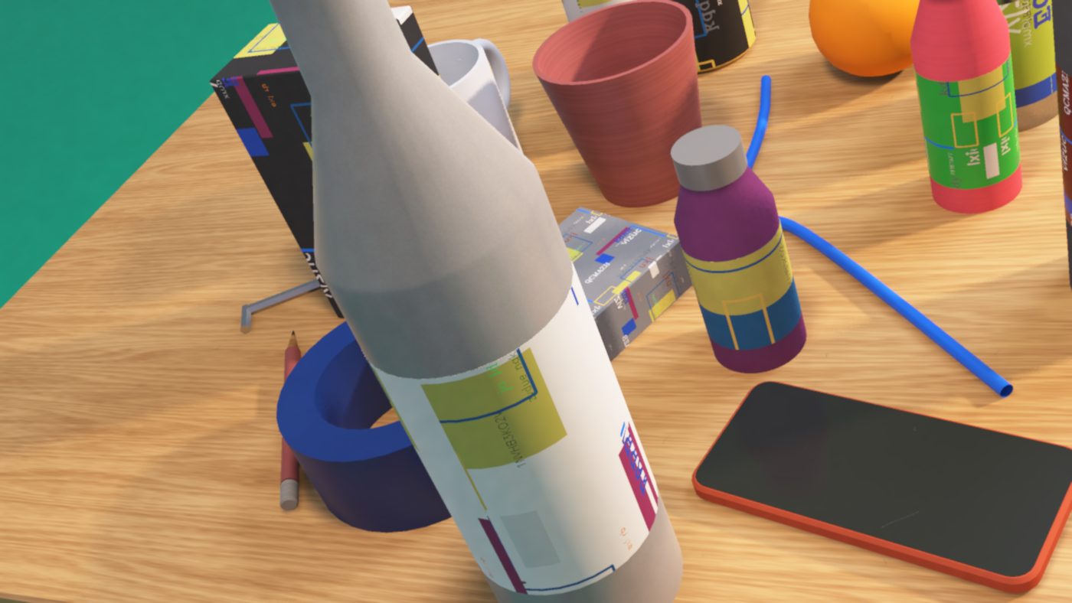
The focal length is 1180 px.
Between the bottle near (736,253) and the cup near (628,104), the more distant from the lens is the cup.
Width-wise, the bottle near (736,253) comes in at 4.3 cm.
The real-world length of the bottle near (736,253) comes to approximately 11.8 cm.
